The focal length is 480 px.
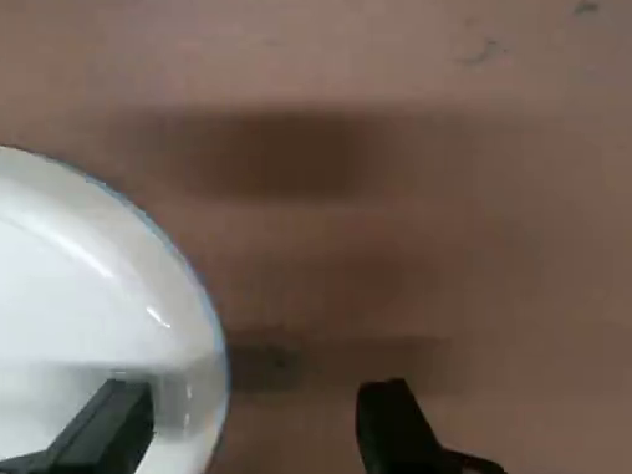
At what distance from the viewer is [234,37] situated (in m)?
0.154

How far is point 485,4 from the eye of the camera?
0.154 m

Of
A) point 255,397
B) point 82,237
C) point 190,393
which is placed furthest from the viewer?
point 255,397

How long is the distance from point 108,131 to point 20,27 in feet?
0.138

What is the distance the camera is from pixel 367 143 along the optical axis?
0.165 metres

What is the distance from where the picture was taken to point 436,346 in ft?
0.619

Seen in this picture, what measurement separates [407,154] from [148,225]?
93 millimetres

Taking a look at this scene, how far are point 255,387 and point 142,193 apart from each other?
0.088 metres

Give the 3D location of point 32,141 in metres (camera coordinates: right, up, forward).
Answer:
(-0.098, 0.033, 0.161)

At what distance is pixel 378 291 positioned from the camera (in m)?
0.181

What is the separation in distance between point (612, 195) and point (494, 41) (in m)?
0.069

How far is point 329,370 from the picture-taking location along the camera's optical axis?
19.0 cm

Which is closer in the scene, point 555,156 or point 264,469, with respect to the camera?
point 555,156

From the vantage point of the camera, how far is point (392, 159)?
167 millimetres

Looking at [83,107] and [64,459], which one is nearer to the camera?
[64,459]

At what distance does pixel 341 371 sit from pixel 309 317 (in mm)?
27

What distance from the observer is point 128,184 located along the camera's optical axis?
6.55 inches

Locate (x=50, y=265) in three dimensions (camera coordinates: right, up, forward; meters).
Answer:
(-0.079, -0.008, 0.138)

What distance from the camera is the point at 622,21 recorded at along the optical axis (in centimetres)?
15.8

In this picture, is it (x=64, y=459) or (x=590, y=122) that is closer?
(x=64, y=459)

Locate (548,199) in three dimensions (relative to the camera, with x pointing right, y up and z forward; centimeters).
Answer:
(8.1, 1.3, 17.3)

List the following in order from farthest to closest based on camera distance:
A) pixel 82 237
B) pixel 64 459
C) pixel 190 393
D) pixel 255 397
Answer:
1. pixel 255 397
2. pixel 190 393
3. pixel 82 237
4. pixel 64 459

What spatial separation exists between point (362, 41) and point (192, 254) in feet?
0.308
